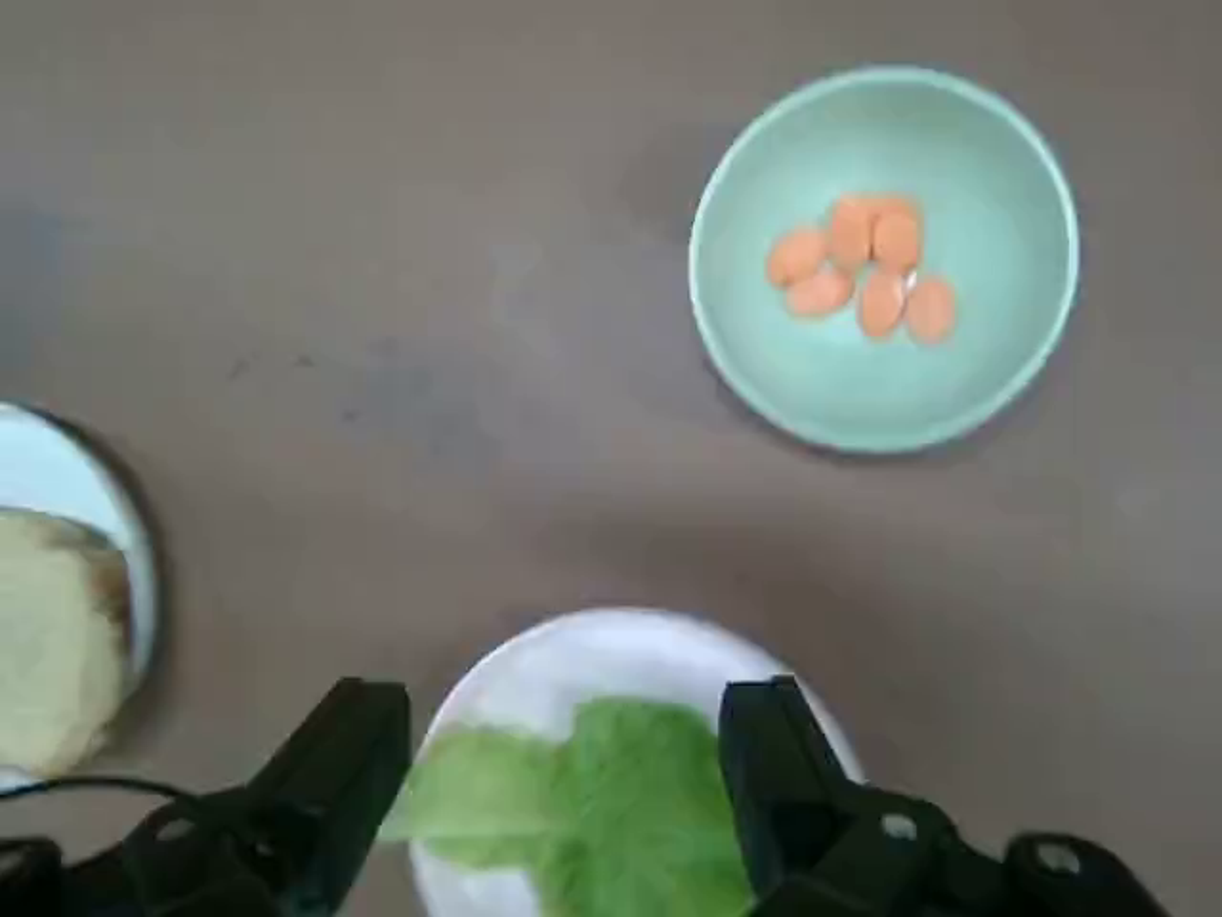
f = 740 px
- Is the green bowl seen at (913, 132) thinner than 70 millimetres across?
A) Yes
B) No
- B)
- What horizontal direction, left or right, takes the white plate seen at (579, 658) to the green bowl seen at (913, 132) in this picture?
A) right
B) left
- A)
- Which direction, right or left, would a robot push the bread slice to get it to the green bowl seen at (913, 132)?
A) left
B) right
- B)
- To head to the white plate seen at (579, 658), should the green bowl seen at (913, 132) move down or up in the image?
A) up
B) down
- B)
